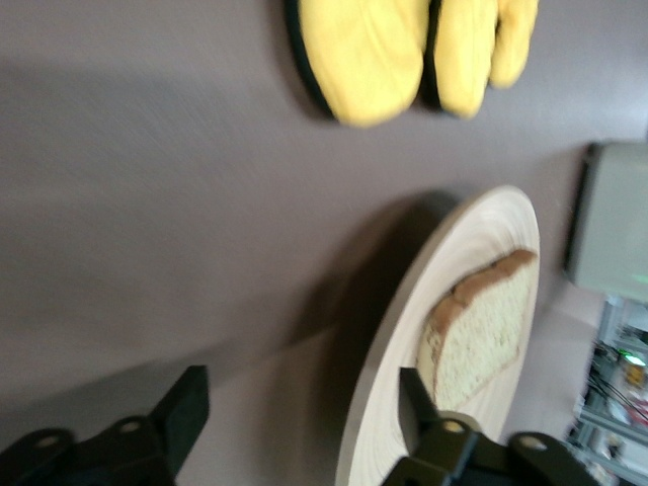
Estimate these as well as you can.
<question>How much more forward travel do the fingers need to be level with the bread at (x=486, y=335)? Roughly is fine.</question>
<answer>Approximately 136 millimetres.</answer>
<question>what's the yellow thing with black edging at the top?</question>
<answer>a work glove or pair of gloves</answer>
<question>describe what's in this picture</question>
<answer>A wrist camera view of a grey surface with a slice of bread on a pale round plate, yellow and black gloves at the top, a grey-green boxy object at the right and black gripper fingers at the bottom.</answer>
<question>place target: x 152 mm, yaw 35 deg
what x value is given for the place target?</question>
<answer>152 mm</answer>
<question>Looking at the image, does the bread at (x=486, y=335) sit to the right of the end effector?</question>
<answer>yes</answer>
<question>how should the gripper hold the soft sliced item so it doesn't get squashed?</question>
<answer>lightly, by the crust edges</answer>
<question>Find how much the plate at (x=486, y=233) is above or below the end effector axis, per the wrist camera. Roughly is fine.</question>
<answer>62 millimetres up in the wrist view.</answer>
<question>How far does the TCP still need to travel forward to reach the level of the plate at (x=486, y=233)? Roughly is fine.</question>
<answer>About 113 millimetres, forward only.</answer>
